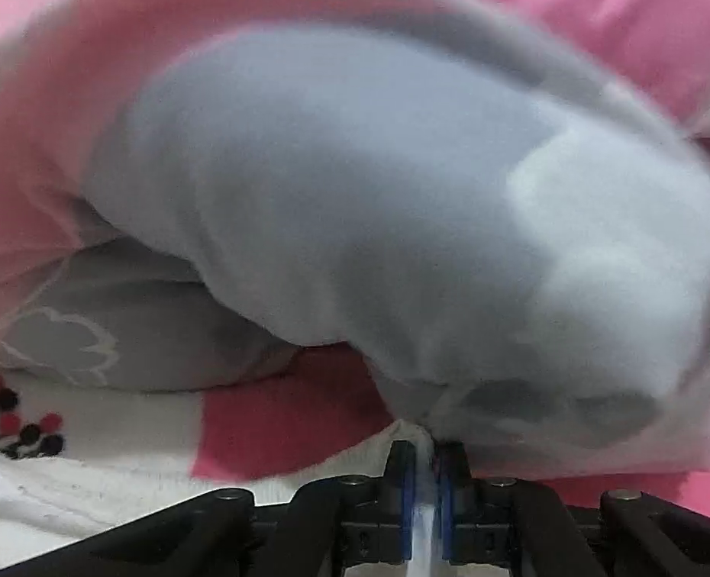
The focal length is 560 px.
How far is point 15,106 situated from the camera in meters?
0.10

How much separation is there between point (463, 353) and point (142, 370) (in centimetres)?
14.3

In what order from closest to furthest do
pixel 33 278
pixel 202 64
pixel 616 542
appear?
pixel 616 542
pixel 202 64
pixel 33 278

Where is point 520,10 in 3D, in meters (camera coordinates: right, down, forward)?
(0.051, -0.091, 0.165)

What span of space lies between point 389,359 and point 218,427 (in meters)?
0.11

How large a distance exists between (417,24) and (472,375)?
0.201ft

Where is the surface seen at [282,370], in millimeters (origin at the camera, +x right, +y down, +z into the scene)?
(-29, 32, 220)

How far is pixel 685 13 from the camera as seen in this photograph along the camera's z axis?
16.0cm

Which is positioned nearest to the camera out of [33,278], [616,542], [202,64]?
[616,542]

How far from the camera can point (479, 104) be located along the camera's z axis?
0.285ft

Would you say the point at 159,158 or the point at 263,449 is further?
the point at 263,449

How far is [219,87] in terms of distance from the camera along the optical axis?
0.314ft

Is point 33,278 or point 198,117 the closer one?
point 198,117

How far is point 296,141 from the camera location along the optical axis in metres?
0.09

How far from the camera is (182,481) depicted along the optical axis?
181 mm

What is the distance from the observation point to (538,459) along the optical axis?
12.5cm

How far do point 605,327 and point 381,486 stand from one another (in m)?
0.05

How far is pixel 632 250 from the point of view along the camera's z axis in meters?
0.08

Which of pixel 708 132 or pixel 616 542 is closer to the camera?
pixel 616 542

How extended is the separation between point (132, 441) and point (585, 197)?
175 mm

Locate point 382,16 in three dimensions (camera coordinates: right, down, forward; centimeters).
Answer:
(0.3, -4.6, 8.9)

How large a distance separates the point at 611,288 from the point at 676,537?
0.133 ft

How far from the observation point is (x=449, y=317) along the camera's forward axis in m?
0.09
